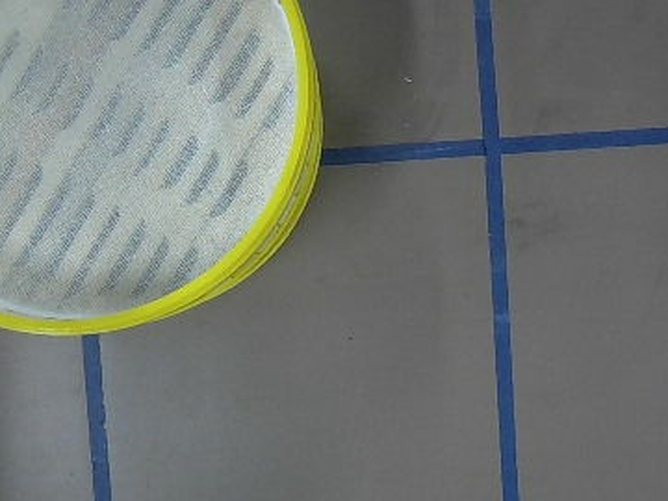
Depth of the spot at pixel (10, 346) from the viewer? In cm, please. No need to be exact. 52 cm
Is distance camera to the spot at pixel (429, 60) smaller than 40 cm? No
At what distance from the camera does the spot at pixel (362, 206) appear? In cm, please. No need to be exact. 51 cm
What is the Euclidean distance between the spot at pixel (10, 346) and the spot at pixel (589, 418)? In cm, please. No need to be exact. 35 cm
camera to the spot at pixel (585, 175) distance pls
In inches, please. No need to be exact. 20 in
